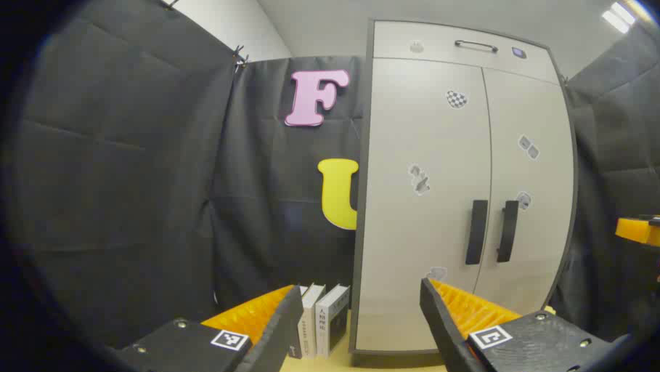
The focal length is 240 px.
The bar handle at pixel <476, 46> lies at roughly 42.6 cm from the camera.
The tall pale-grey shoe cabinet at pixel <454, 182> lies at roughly 45.4 cm from the camera.
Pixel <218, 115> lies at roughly 107.1 cm from the camera.
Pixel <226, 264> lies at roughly 106.8 cm from the camera.
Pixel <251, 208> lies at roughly 106.7 cm from the camera.
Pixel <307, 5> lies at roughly 165.2 cm from the camera.
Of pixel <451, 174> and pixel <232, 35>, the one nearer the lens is pixel <451, 174>.
